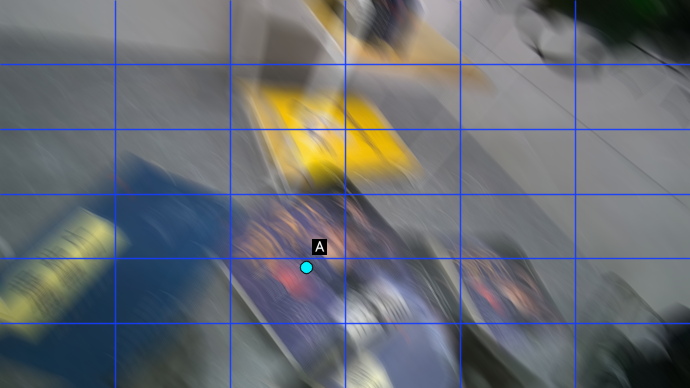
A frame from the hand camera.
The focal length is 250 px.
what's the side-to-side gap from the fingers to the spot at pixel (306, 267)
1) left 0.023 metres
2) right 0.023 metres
1)

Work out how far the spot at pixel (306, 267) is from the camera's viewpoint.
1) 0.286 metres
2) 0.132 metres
1)

